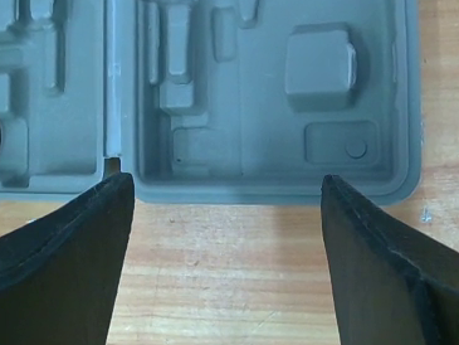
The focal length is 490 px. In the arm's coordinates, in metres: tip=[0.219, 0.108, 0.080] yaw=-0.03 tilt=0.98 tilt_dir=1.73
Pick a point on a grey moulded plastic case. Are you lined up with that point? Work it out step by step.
Grey moulded plastic case: pixel (181, 1)
Where the gripper would land if it went straight down: (260, 183)
Offset right in the picture ~ -0.037 m
Offset up in the picture ~ 0.078 m
Picture right, in the arm's axes = (cos(yaw), sin(yaw)) = (cos(-0.03), sin(-0.03)) = (1.000, -0.030)
Picture up, in the arm's axes = (-sin(yaw), cos(yaw)) = (0.030, 1.000)
Move = offset right * picture right + offset up * picture up = -0.037 * (1.000, -0.030) + 0.078 * (0.030, 1.000) = (-0.035, 0.079) m
Goal = tip + move = (0.219, 0.108) + (-0.035, 0.079) = (0.184, 0.187) m
Distance to move = sqrt((-0.035)**2 + 0.079**2) = 0.086 m
Lined up (within 0.02 m)? 0.086 >= 0.02, so no
